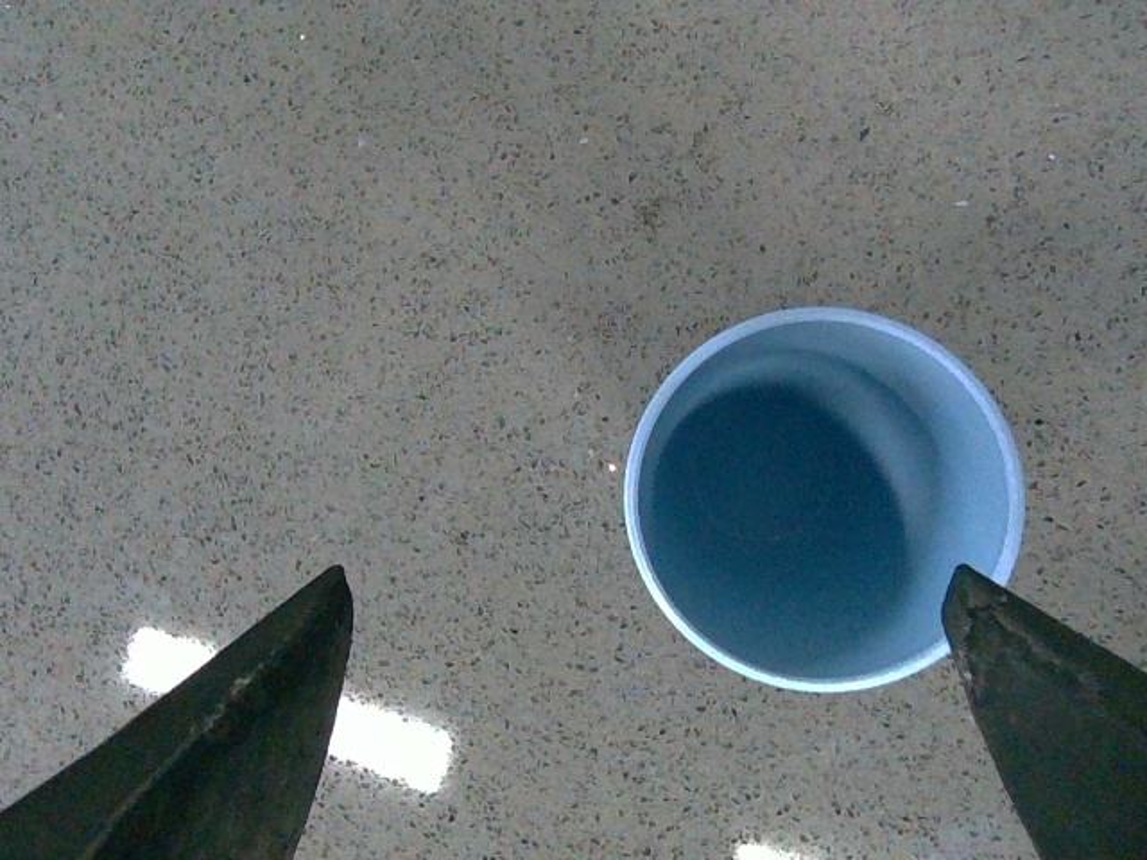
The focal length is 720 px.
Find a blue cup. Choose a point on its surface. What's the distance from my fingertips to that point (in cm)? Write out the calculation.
Where the fingertips would meet: pixel (635, 591), depth ≈ 10.2 cm
Blue cup: pixel (821, 461), depth ≈ 23.8 cm
Ahead = object depth - fingertip depth = 23.8 - 10.2 = 13.6 cm
Right of the fingertips ≈ 7.4 cm
Down from the fingertips ≈ -1.4 cm
Total distance = √(ahead² + right² + down²) = √(13.6² + 7.4² + (-1.4)²) = 15.5 cm
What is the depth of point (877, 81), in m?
0.241
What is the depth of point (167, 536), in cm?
26.9
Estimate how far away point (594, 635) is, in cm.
24.6
